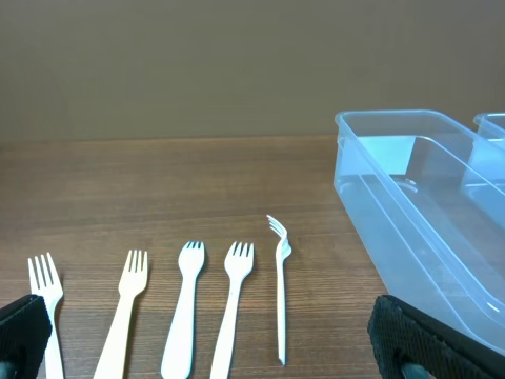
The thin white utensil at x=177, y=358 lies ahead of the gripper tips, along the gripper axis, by 10.6 cm.
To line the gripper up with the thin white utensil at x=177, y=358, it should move 2.6 cm to the left and 15.7 cm down.
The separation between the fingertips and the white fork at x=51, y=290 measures 28.0 cm.
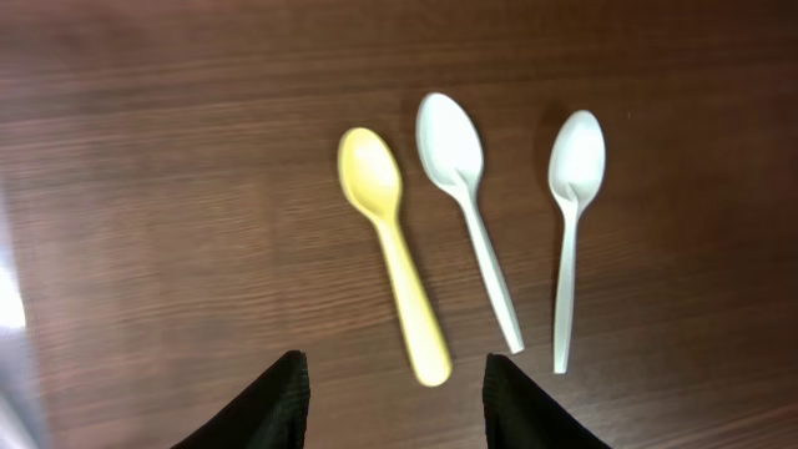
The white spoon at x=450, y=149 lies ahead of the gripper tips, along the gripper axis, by 16.9 cm.
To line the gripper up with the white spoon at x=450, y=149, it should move 3.2 cm to the right and 1.0 cm up.
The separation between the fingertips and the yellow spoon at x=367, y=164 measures 15.8 cm.
